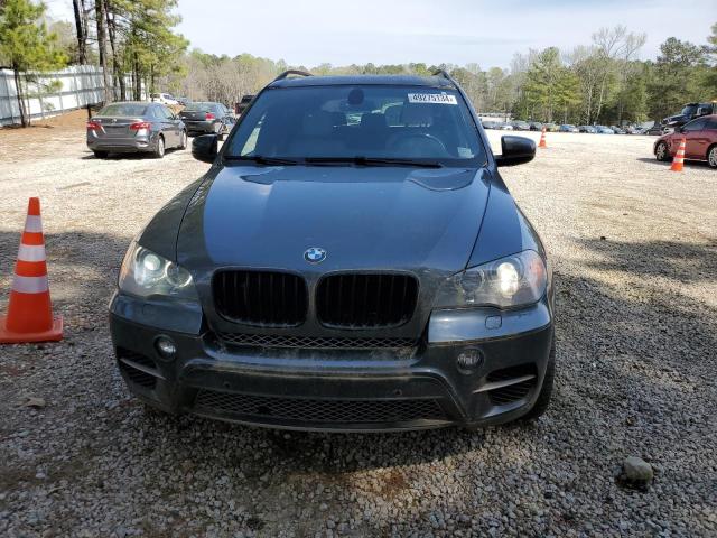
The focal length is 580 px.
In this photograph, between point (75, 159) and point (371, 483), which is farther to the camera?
point (75, 159)

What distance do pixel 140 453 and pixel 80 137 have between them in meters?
22.3

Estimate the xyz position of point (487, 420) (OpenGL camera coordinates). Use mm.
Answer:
(500, -586, -2246)

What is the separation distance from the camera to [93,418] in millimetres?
2863

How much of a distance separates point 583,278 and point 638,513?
3455mm

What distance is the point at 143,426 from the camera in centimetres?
279

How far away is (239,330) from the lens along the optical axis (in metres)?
2.20

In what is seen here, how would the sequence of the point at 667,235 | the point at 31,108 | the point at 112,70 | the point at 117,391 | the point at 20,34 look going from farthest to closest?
1. the point at 112,70
2. the point at 31,108
3. the point at 20,34
4. the point at 667,235
5. the point at 117,391

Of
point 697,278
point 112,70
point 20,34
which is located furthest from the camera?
point 112,70

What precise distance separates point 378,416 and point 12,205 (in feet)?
27.5

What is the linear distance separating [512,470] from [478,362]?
71 centimetres

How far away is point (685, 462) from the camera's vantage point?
2.62 m

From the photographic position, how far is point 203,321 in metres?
2.20

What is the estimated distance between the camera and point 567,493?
2.40 metres

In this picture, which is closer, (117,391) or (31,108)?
(117,391)

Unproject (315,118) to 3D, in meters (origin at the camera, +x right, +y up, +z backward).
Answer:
(-0.27, 0.95, -3.65)

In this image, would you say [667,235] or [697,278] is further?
[667,235]

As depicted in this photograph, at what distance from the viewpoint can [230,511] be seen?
225 centimetres

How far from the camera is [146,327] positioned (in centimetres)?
226

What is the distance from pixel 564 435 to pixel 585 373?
0.78 meters

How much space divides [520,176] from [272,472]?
1197 cm

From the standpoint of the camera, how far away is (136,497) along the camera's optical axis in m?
2.31

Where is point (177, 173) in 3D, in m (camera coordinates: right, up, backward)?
(-3.84, 2.03, -12.34)
